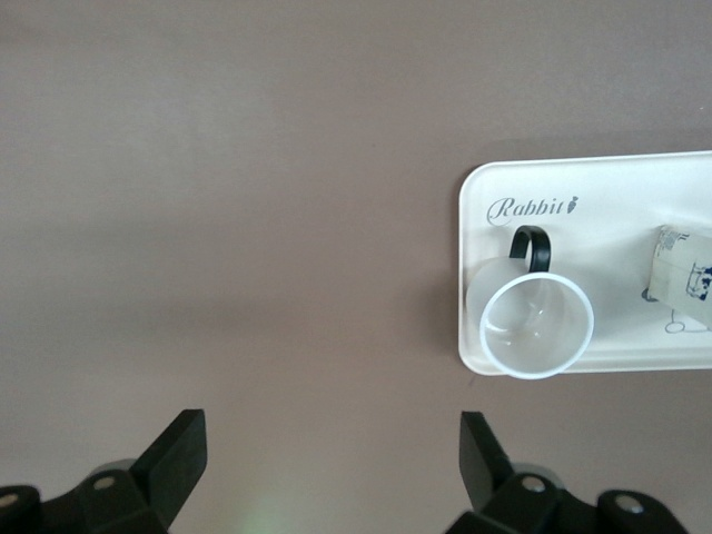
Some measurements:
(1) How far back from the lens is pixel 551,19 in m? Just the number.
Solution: 0.382
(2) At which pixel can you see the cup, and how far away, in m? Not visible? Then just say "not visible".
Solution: 537,324, 0.449 meters
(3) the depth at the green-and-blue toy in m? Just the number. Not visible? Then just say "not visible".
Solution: not visible
